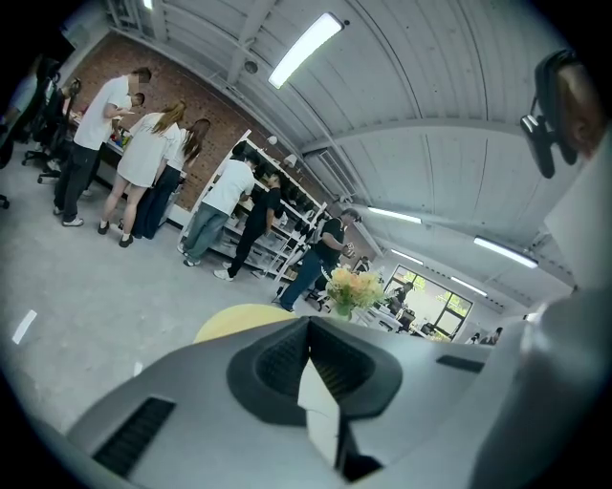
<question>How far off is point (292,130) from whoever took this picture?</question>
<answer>255.1 centimetres.</answer>
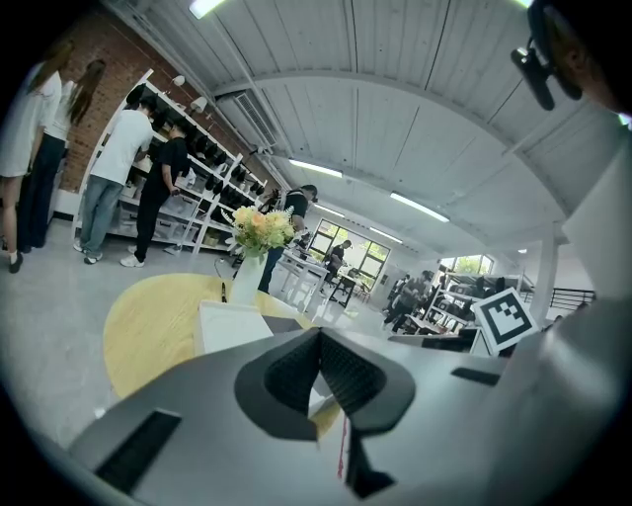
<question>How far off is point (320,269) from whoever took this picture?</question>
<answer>216.7 centimetres.</answer>
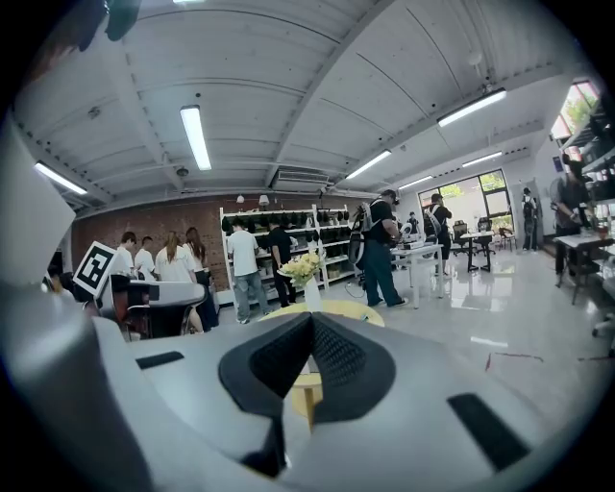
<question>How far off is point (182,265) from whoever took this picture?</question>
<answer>145.4 centimetres.</answer>
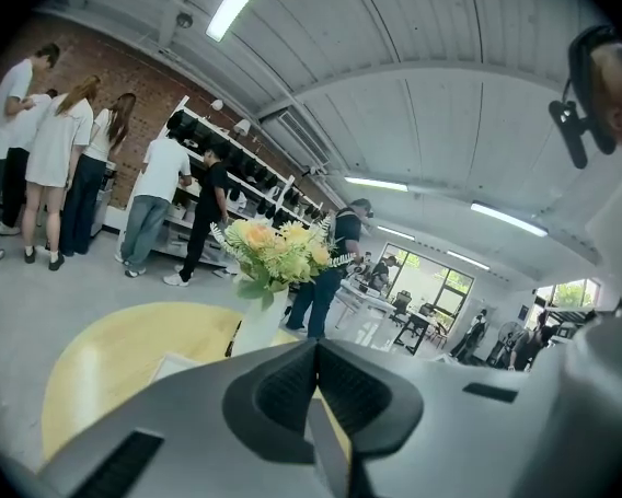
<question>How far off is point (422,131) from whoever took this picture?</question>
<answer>156.2 centimetres.</answer>
